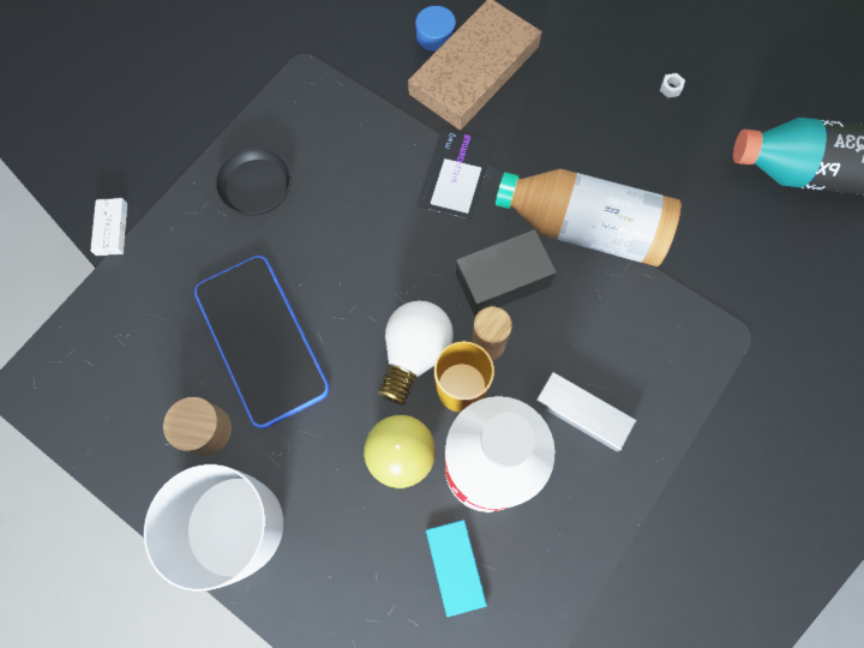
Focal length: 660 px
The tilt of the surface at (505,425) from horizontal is 0°.
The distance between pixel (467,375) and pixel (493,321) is 6.5 cm.
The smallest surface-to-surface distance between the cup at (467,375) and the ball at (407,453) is 2.6 cm.
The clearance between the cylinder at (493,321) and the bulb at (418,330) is 1.6 cm.
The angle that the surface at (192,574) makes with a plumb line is 3°.
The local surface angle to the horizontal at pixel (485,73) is 0°.
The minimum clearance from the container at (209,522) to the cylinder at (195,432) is 2.1 cm.
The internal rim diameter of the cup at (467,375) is 4.3 cm.
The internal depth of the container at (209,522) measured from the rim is 7.2 cm.
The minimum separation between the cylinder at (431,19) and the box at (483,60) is 0.5 cm.
